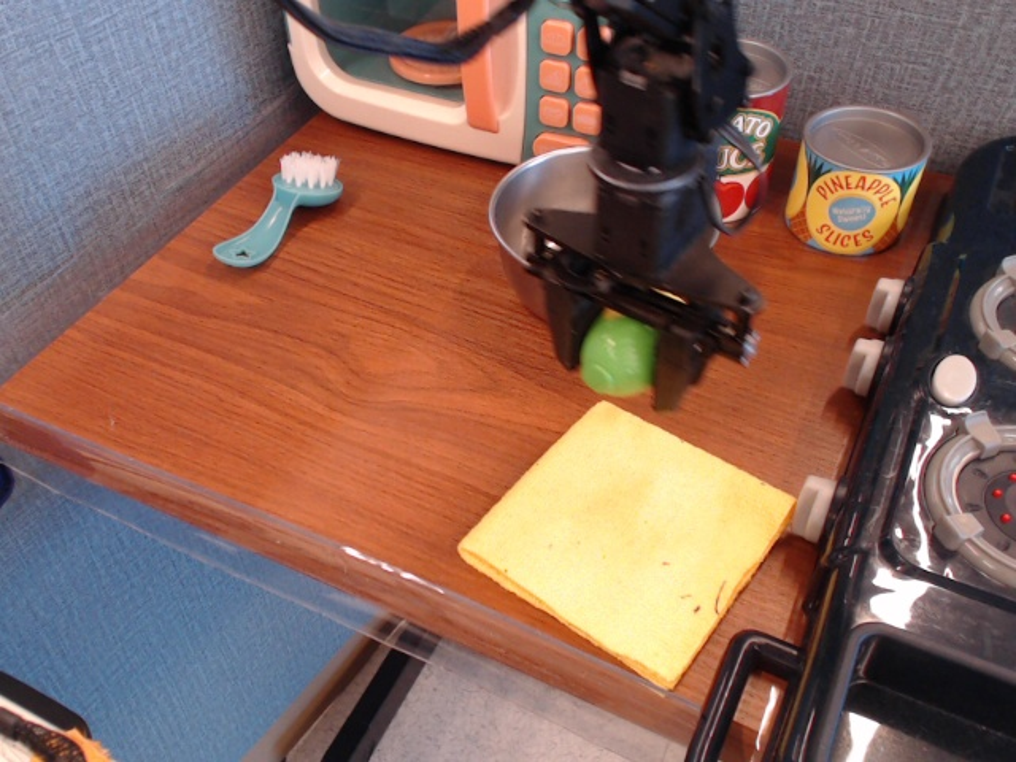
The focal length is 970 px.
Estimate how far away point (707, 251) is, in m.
0.372
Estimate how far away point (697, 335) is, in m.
0.361
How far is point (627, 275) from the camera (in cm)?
36.4
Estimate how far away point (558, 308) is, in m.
0.397
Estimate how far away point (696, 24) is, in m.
0.286
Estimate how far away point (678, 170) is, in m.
0.332
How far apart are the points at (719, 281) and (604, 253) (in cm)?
4.5
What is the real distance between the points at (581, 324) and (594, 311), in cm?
1.0
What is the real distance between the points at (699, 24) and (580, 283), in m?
0.127
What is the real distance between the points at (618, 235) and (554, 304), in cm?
5.0
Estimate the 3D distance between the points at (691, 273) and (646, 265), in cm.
1.9
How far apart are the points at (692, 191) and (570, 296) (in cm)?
6.5
